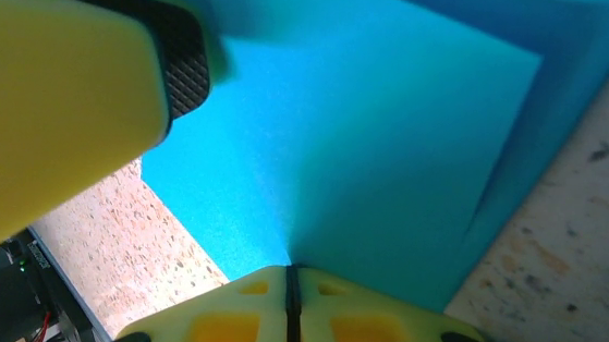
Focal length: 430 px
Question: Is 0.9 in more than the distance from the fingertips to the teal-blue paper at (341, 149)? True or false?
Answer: false

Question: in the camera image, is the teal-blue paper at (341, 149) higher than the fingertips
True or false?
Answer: true

